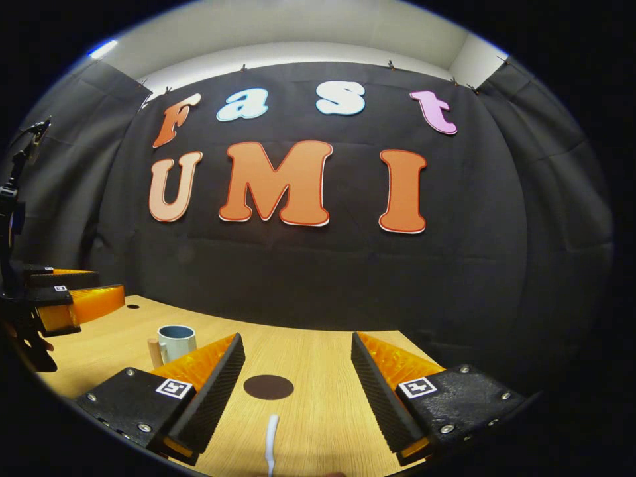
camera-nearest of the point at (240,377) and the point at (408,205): The point at (240,377).
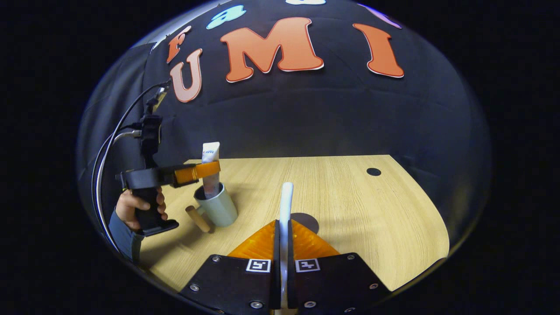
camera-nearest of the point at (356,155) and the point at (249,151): The point at (356,155).
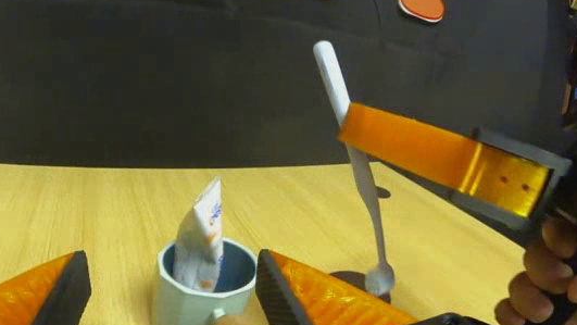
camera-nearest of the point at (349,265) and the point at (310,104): The point at (349,265).
